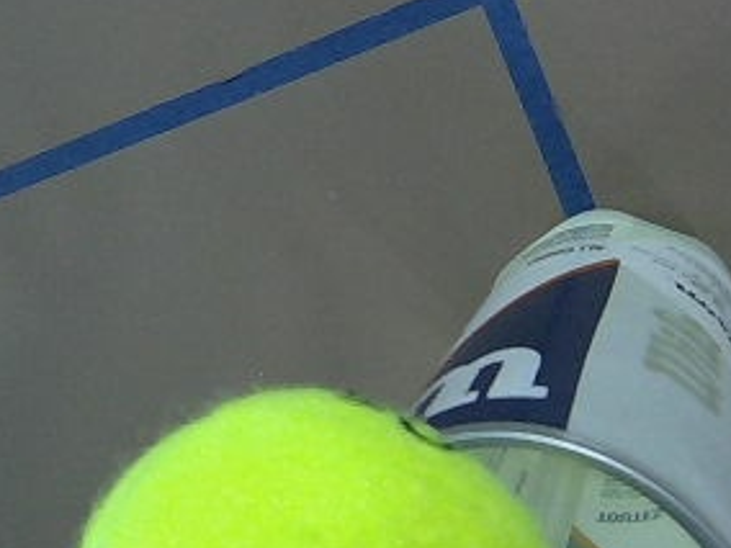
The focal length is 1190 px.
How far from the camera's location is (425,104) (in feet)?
1.287

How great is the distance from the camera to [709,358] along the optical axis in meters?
0.268

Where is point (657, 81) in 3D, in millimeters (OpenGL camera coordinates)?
(89, 60, -375)

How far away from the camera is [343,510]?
14.5 centimetres

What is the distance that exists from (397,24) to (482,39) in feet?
0.092

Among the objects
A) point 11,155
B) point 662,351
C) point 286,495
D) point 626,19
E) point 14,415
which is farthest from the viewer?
point 14,415

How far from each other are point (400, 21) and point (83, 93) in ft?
0.390

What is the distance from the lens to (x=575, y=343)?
0.239m

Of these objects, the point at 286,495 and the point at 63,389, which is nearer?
the point at 286,495

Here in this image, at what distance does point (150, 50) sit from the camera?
40.9 centimetres

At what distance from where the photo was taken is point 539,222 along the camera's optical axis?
1.300ft

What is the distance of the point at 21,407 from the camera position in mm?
461

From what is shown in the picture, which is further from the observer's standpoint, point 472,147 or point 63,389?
point 63,389

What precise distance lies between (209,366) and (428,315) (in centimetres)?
8.4

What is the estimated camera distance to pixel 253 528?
14.4 cm

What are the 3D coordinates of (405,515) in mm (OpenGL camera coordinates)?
(4, -28, -147)

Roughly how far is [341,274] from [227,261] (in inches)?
1.64

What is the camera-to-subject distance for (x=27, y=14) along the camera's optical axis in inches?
16.35

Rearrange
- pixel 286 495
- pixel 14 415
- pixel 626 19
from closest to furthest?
1. pixel 286 495
2. pixel 626 19
3. pixel 14 415

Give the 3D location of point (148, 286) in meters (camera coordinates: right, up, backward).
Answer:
(-0.080, -0.005, -0.434)

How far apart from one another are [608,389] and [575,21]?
0.180m

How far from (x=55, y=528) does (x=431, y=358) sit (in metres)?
0.171

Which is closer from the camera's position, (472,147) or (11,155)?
(472,147)
